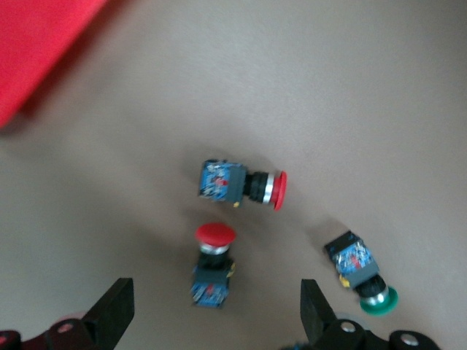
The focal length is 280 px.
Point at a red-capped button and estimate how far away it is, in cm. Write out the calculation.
Position in the image: (214, 233)
Opposite edges: (198, 229), (233, 239)
Span in the image = √((233 − 198)² + (239 − 229)²) = 36 px
True span ≈ 3.7 cm
Distance from the camera = focal length × true span ÷ span in the image = 280 × 3.7 ÷ 36 = 28.8 cm
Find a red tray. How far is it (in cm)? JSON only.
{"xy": [38, 28], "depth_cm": 25.9}
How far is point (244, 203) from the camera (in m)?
0.29
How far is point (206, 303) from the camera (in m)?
0.28
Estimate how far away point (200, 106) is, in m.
0.27
